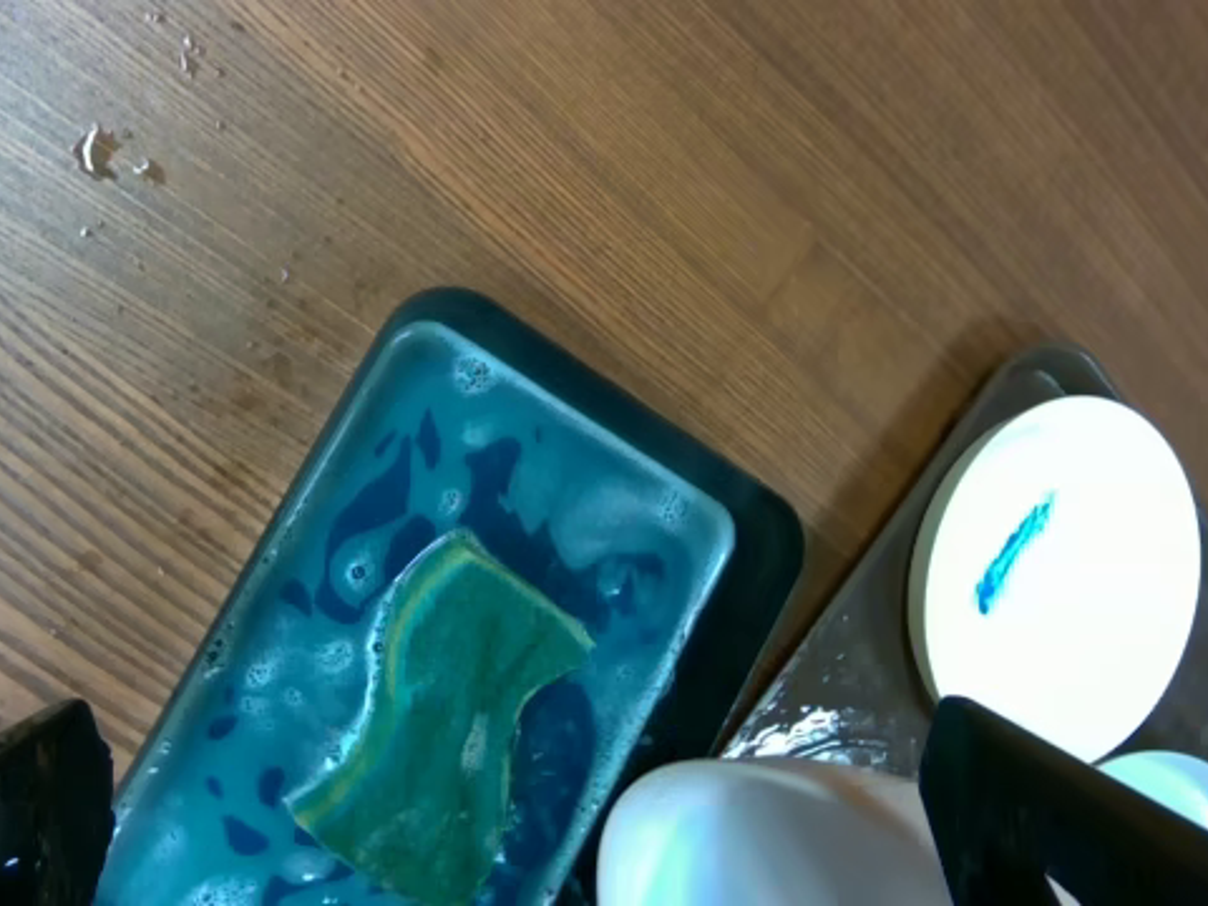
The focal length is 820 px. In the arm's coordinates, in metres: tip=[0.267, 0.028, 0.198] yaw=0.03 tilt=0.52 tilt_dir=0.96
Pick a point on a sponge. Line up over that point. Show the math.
Sponge: pixel (401, 809)
Going straight down, the gripper lands at: (327, 521)
Gap right in the image ≈ 0.026 m
Gap up in the image ≈ -0.107 m
Image right, in the arm's axes = (cos(yaw), sin(yaw)) = (cos(0.03), sin(0.03)) = (1.000, 0.030)
Image up, in the arm's axes = (-sin(yaw), cos(yaw)) = (-0.030, 1.000)
Move = gap right * image right + gap up * image up = 0.026 * (1.000, 0.030) + (-0.107) * (-0.030, 1.000) = (0.029, -0.106) m
New position = tip + move = (0.267, 0.028) + (0.029, -0.106) = (0.296, -0.078) m
Distance to move = sqrt(0.029^2 + (-0.106)^2) = 0.110 m
Already lined up (within 0.02 m)? 0.110 >= 0.02, so no
